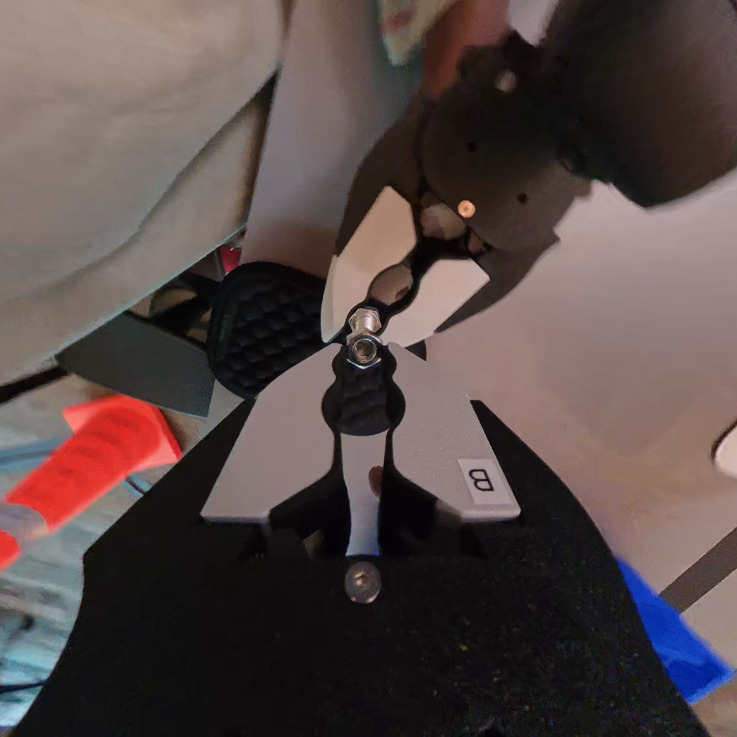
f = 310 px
the nut at 362,351 distance to camera: 5.8 inches.
more distant: the surface at 27,154 or the surface at 99,157: The surface at 99,157.
camera range to the bolt at 361,321: 6.5 inches.
estimated depth of the surface at 528,400: 11.4 inches.
estimated depth of the surface at 110,200: 6.0 inches.
the surface at 417,278 observed depth: 6.5 inches.
range the surface at 99,157 to the nut at 362,351: 5.6 inches.
estimated depth of the surface at 116,226: 6.8 inches.
